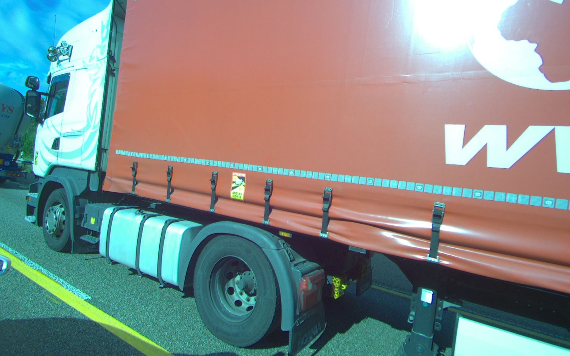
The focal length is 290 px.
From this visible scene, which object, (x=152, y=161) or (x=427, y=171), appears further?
(x=152, y=161)

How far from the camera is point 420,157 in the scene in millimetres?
2349

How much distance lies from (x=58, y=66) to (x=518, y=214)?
6.66m

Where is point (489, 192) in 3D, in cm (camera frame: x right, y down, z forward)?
(118, 3, 170)

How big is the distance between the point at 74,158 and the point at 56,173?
86 centimetres

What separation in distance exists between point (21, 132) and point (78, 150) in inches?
393

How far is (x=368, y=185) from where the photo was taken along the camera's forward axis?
6.81ft

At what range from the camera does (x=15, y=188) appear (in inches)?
443

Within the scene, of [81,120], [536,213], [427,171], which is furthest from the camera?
[81,120]

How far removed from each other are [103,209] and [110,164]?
2.39 ft

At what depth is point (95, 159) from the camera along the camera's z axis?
158 inches

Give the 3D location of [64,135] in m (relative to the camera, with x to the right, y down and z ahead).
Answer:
(-3.42, -0.75, 4.52)

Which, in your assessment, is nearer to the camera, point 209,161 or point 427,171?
point 427,171

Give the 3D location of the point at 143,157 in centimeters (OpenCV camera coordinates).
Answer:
(-167, -32, 342)

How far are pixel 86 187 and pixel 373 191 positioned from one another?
13.4 feet

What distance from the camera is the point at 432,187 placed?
6.12ft

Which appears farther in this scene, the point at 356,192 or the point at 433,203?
the point at 356,192

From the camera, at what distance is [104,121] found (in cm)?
400

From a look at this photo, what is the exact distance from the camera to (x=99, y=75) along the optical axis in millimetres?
4206

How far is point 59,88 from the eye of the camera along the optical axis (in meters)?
5.03

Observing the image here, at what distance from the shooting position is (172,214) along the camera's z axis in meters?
4.26

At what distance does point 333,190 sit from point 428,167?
0.80 meters

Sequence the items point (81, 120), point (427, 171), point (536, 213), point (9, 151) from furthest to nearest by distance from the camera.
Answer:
point (9, 151)
point (81, 120)
point (427, 171)
point (536, 213)
